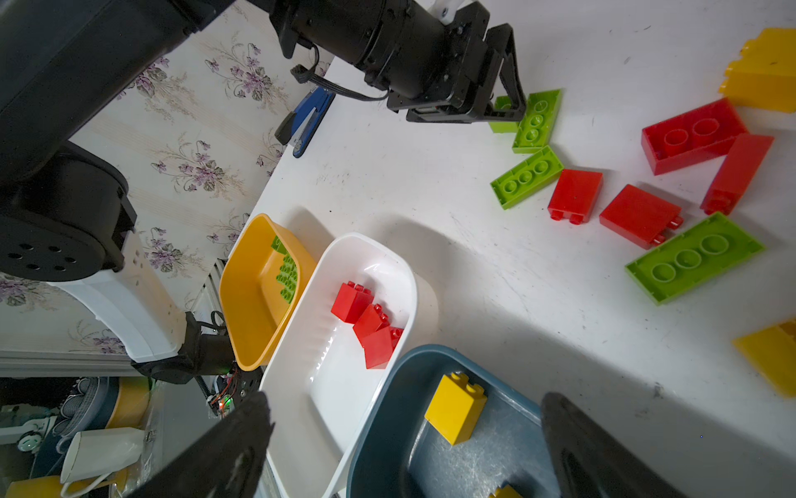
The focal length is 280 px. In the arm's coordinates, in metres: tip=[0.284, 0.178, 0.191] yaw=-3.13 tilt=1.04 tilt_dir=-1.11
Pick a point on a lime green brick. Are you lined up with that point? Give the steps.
Lime green brick: pixel (535, 132)
Spot straight below the gripper: (504, 392)
Gap right in the picture ≈ 0.050 m
Gap up in the picture ≈ 0.226 m
Picture right, in the arm's axes = (cos(yaw), sin(yaw)) = (cos(-3.13), sin(-3.13)) = (-1.000, -0.012)
Picture up, in the arm's axes = (-sin(yaw), cos(yaw)) = (0.012, -1.000)
Move = gap right · picture right + gap up · picture up = 0.050 · (-1.000, -0.012) + 0.226 · (0.012, -1.000) = (-0.047, -0.227) m
New position = tip + move = (0.284, 0.178) + (-0.047, -0.227) = (0.237, -0.049) m
Distance to move = √((-0.047)² + (-0.227)²) = 0.232 m
Lined up (within 0.02 m)? 0.232 ≥ 0.02, so no
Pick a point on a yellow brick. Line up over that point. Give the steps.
Yellow brick: pixel (457, 403)
Spot straight below the gripper: (504, 392)
Gap right in the picture ≈ -0.049 m
Gap up in the picture ≈ -0.009 m
Picture right, in the arm's axes = (cos(yaw), sin(yaw)) = (cos(-3.13), sin(-3.13)) = (-1.000, -0.012)
Picture up, in the arm's axes = (-sin(yaw), cos(yaw)) = (0.012, -1.000)
Move = gap right · picture right + gap up · picture up = -0.049 · (-1.000, -0.012) + (-0.009) · (0.012, -1.000) = (0.049, 0.010) m
New position = tip + move = (0.284, 0.178) + (0.049, 0.010) = (0.333, 0.188) m
Distance to move = √(0.049² + 0.010²) = 0.050 m
Already lined up (within 0.02 m)? 0.050 ≥ 0.02, so no
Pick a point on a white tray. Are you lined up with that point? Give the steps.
White tray: pixel (319, 384)
Spot straight below the gripper: (504, 392)
Gap right in the picture ≈ -0.268 m
Gap up in the picture ≈ 0.002 m
Picture right, in the arm's axes = (cos(yaw), sin(yaw)) = (cos(-3.13), sin(-3.13)) = (-1.000, -0.012)
Picture up, in the arm's axes = (-sin(yaw), cos(yaw)) = (0.012, -1.000)
Move = gap right · picture right + gap up · picture up = -0.268 · (-1.000, -0.012) + 0.002 · (0.012, -1.000) = (0.268, 0.001) m
New position = tip + move = (0.284, 0.178) + (0.268, 0.001) = (0.552, 0.179) m
Distance to move = √(0.268² + 0.001²) = 0.268 m
Lined up (within 0.02 m)? 0.268 ≥ 0.02, so no
